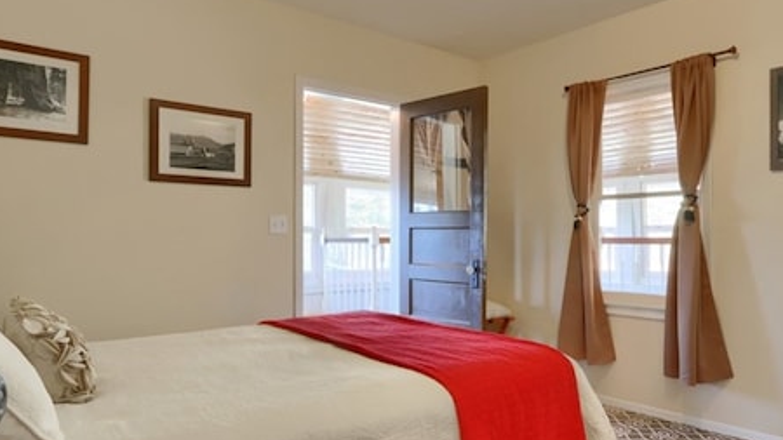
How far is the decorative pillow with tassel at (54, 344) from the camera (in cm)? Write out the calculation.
Opposite edges: (17, 297), (91, 400)
Real size ≈ 35.0 cm
Size in the image = √((91 - 17)² + (400 - 297)²) = 127 px
Focal length ≈ 530 px
Depth = focal length × real size / size in the image = 530 × 35.0 / 127 = 146.1 cm
